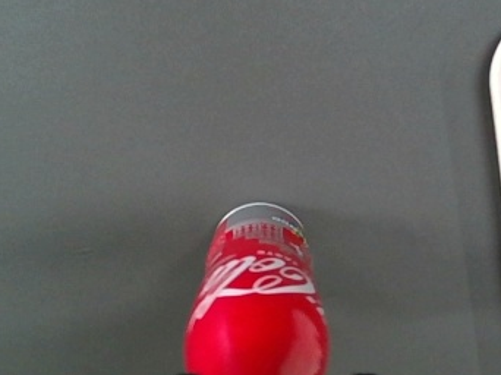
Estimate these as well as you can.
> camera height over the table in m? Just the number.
0.290
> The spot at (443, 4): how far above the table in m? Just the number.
0.000
